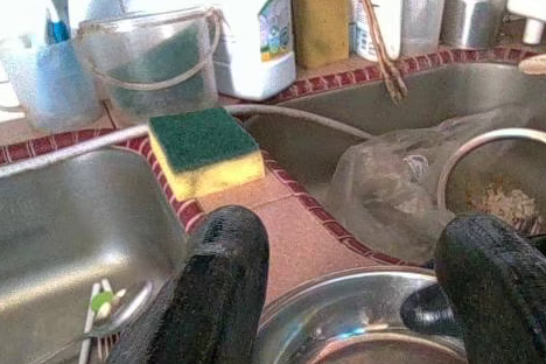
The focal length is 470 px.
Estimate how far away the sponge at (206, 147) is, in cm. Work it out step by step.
Actual span ≈ 7.1 cm
Endpoints: (158, 162), (249, 134)
Span in pixels = sqrt((249 - 158)^2 + (162 - 134)^2) = 95 px
Distance from the camera = focal length * actual span / span in pixels = 470 * 7.1 / 95 = 35.1 cm
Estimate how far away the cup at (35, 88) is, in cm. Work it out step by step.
Actual span ≈ 8.4 cm
Endpoints: (20, 37), (49, 132)
Span in pixels = sqrt((49 - 20)^2 + (132 - 37)^2) = 99 px
Distance from the camera = focal length * actual span / span in pixels = 470 * 8.4 / 99 = 39.9 cm
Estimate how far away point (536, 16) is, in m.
0.595
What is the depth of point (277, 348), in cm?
20.8
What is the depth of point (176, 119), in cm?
38.8
